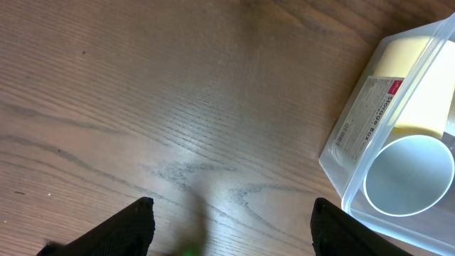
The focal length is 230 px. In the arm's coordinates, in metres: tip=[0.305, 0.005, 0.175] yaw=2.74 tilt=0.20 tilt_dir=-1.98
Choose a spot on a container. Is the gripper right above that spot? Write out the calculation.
Container: pixel (356, 160)
Where the gripper would land: (228, 117)
Offset right in the image: about 0.111 m
Offset up in the image: about -0.019 m
Image right, in the arm's axes = (cos(yaw), sin(yaw)) = (cos(2.74), sin(2.74)) = (-0.920, 0.391)
Image up, in the arm's axes = (-sin(yaw), cos(yaw)) = (-0.391, -0.920)
Move = offset right * image right + offset up * image up = 0.111 * (-0.920, 0.391) + (-0.019) * (-0.391, -0.920) = (-0.095, 0.061) m
Target = tip + move = (0.305, 0.005) + (-0.095, 0.061) = (0.210, 0.066) m
Length of the move = sqrt((-0.095)^2 + 0.061^2) = 0.113 m
Lined up (within 0.02 m)? 0.113 >= 0.02, so no
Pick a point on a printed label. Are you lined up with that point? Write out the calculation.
Printed label: pixel (379, 89)
Where the gripper would land: (228, 117)
Offset right in the image: about 0.138 m
Offset up in the image: about 0.040 m
Image right, in the arm's axes = (cos(yaw), sin(yaw)) = (cos(2.74), sin(2.74)) = (-0.920, 0.391)
Image up, in the arm's axes = (-sin(yaw), cos(yaw)) = (-0.391, -0.920)
Move = offset right * image right + offset up * image up = 0.138 * (-0.920, 0.391) + 0.040 * (-0.391, -0.920) = (-0.143, 0.017) m
Target = tip + move = (0.305, 0.005) + (-0.143, 0.017) = (0.162, 0.022) m
Length of the move = sqrt((-0.143)^2 + 0.017^2) = 0.144 m
Lined up (within 0.02 m)? 0.144 >= 0.02, so no
